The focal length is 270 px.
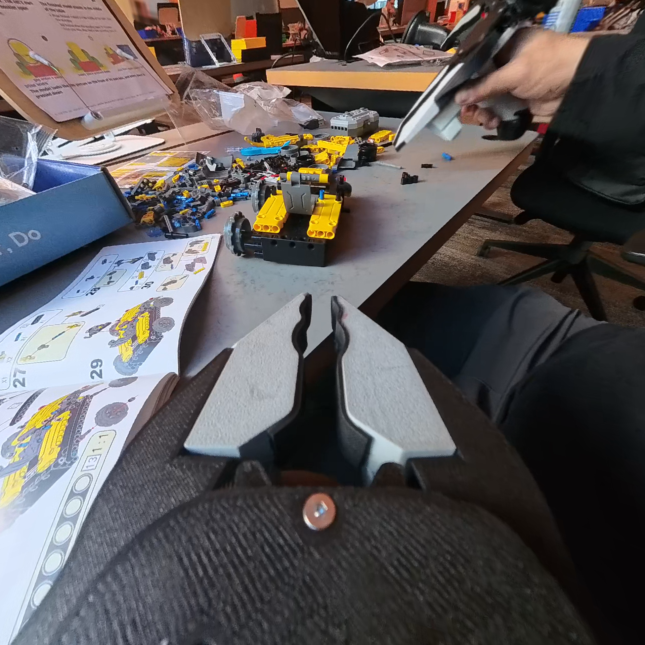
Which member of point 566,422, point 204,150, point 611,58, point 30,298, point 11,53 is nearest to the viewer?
point 566,422

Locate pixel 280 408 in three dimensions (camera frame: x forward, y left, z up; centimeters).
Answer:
(7.4, 1.1, -2.3)

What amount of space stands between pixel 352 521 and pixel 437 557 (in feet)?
0.05

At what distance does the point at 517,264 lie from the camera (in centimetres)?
127.4

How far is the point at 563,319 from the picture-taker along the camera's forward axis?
0.954ft

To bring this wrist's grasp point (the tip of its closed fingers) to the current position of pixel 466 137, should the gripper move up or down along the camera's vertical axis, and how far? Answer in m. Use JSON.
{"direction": "up", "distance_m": 0.326}

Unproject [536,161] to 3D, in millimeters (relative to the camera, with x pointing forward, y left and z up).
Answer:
(880, -698, 523)

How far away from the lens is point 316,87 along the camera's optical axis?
739 mm

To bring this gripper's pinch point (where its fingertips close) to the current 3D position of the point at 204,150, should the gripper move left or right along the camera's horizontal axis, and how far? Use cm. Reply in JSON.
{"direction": "left", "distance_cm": 23.5}

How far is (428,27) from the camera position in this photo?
731 mm

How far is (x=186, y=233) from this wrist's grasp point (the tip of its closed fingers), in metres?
0.23

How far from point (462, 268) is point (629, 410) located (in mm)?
1275

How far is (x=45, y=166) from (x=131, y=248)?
0.17 metres

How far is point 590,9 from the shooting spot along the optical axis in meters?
1.88

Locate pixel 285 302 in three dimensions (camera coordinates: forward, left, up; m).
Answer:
(0.217, 0.030, 0.016)

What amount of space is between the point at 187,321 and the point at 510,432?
0.26 meters

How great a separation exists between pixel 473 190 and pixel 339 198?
19.5 centimetres

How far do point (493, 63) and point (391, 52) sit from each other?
0.48 meters

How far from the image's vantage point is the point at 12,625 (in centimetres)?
8.6

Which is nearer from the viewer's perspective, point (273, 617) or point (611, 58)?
point (273, 617)

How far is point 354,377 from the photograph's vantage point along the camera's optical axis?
0.08 meters

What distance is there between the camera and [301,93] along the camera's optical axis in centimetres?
78.5

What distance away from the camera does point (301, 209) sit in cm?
23.9

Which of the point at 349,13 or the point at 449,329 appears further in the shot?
the point at 349,13

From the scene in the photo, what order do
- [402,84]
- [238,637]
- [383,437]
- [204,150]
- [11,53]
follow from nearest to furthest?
1. [238,637]
2. [383,437]
3. [11,53]
4. [204,150]
5. [402,84]

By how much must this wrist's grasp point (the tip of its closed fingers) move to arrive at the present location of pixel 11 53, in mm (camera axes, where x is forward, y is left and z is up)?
(217, 425, 352)

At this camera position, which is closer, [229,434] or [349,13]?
[229,434]
